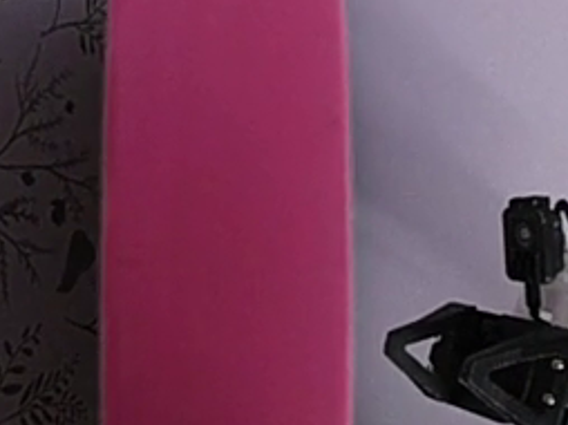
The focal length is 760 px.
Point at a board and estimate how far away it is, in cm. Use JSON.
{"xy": [226, 318], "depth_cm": 5.8}
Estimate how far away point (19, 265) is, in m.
0.292
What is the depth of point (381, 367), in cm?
78.1
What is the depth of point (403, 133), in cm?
76.8
